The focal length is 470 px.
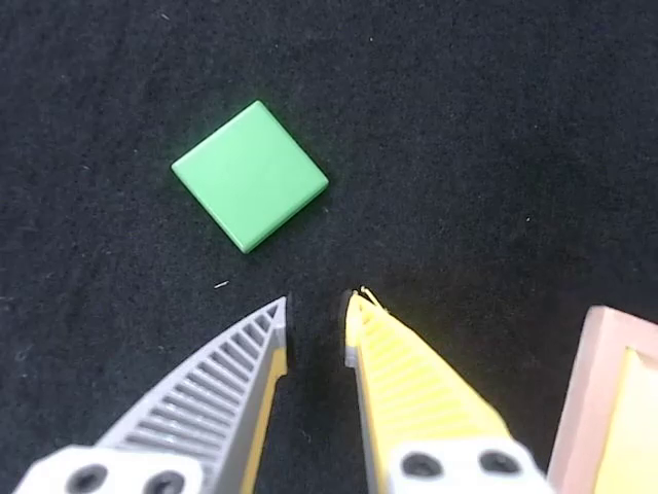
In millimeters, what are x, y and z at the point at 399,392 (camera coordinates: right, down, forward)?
(17, 31, 96)

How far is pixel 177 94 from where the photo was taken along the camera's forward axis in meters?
0.148

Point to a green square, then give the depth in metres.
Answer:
(249, 175), 0.139 metres

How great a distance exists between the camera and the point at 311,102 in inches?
5.99

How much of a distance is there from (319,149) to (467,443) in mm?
99

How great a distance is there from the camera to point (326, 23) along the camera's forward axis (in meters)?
0.156

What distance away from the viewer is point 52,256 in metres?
0.139

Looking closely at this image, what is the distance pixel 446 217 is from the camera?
0.152 m

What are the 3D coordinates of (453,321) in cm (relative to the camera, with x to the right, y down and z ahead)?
(4.3, 2.5, 14.8)

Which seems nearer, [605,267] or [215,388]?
[215,388]

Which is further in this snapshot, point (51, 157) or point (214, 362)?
point (51, 157)

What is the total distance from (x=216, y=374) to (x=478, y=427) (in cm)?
5.2

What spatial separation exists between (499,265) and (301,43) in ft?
0.317

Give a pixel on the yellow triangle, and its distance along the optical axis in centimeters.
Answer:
(632, 433), 14.0 centimeters

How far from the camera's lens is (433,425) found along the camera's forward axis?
0.284 ft

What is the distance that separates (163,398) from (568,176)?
0.464ft

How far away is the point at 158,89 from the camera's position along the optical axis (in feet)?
0.486

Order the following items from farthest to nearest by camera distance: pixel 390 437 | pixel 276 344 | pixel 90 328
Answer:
pixel 90 328
pixel 276 344
pixel 390 437

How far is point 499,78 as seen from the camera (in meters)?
0.159
